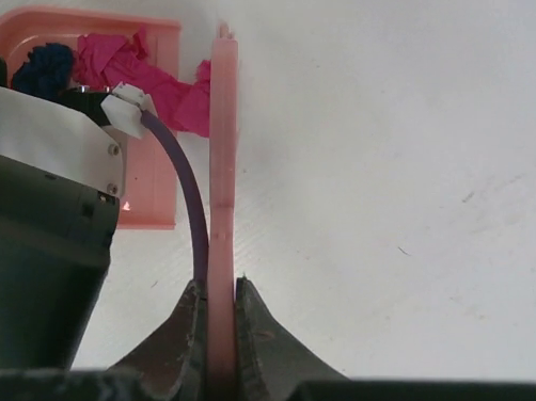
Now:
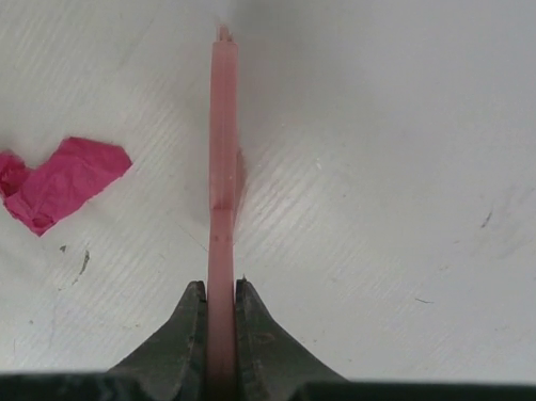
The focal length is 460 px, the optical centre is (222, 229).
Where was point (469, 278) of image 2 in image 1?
[444, 244]
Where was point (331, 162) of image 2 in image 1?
[372, 103]
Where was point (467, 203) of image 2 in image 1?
[460, 177]
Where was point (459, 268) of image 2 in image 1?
[439, 232]
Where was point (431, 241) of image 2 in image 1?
[425, 200]
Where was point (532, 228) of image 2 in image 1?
[500, 217]
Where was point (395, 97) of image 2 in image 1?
[433, 70]
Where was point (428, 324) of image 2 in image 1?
[402, 275]
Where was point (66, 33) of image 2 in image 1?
out of view
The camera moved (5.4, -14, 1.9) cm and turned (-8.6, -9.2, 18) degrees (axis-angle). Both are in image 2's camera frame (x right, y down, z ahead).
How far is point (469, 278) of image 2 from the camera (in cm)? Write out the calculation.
In image 1: (444, 244)
Lens distortion: small
Corrected for the turn = (444, 244) rotated by (8.6, 9.2, -18) degrees = (529, 83)
Shift in y = 83 - 278 = -195 px
Pixels from centre = 83 - 229 = -146 px
Depth = (focal length × move down - pixels from centre × move ahead) / shift = (460 × (-14) - (-146) × 1.9) / (-195) = (-6440 - (-277.4)) / (-195) = -6162.6 / (-195) = 31.6 cm
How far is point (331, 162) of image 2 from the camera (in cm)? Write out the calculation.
In image 1: (372, 103)
Lens distortion: small
Corrected for the turn = (372, 103) rotated by (8.6, 9.2, -18) degrees = (405, -44)
Shift in y = -44 - 162 = -206 px
Pixels from centre = -44 - 229 = -273 px
Depth = (focal length × move down - pixels from centre × move ahead) / shift = (460 × (-14) - (-273) × 1.9) / (-206) = (-6440 - (-518.7)) / (-206) = -5921.3 / (-206) = 28.7 cm
